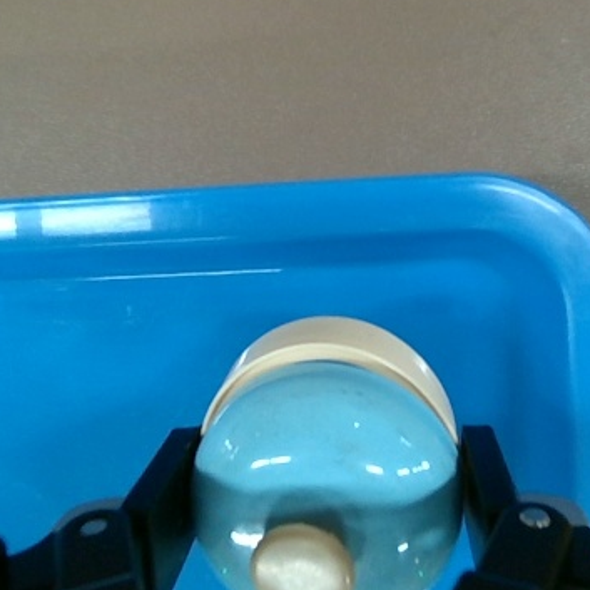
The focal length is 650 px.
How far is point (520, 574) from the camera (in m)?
0.094
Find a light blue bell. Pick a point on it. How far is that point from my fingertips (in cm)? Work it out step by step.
Where the fingertips would meet: at (330, 453), depth ~ 16.4 cm
Light blue bell: at (328, 458), depth ~ 12.1 cm
Ahead = object depth - fingertip depth = 12.1 - 16.4 = -4.3 cm
Right of the fingertips ~ 0.2 cm
Down from the fingertips ~ -1.4 cm
Total distance = sqrt(ahead**2 + right**2 + down**2) = sqrt((-4.3)**2 + 0.2**2 + (-1.4)**2) = 4.5 cm
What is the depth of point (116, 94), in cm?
19.7
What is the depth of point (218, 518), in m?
0.126
